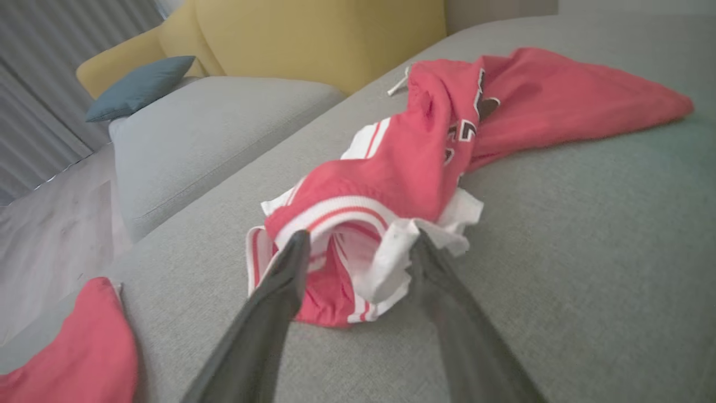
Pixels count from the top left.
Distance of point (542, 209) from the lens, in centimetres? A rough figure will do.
19 cm.
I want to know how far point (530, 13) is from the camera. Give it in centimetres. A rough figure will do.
61 cm.
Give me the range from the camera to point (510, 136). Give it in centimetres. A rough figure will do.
22 cm.
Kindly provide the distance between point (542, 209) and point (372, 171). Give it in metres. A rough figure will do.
0.13 m.
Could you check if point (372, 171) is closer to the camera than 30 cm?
Yep.
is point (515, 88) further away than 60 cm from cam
Nope.
